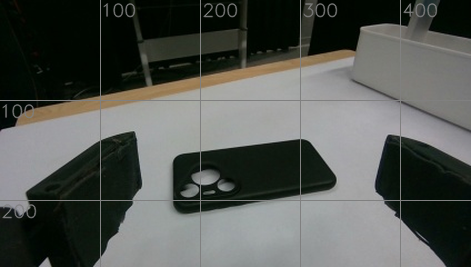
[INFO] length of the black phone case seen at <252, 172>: 0.161 m
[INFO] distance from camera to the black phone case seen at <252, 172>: 0.248 m
